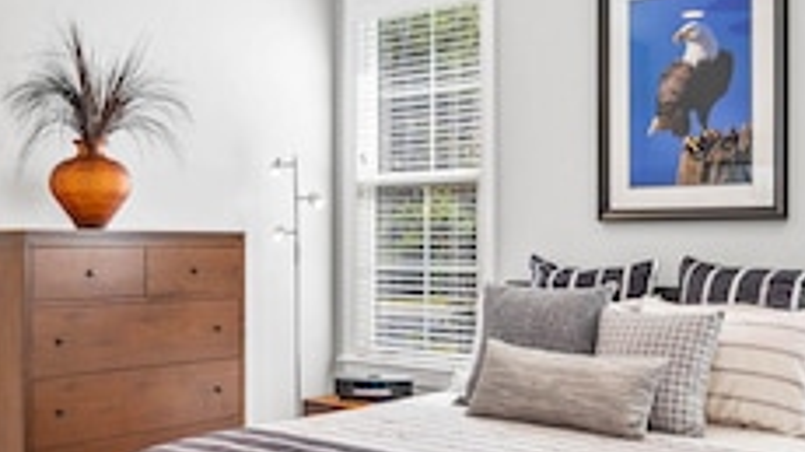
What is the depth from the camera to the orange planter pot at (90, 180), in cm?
367.0
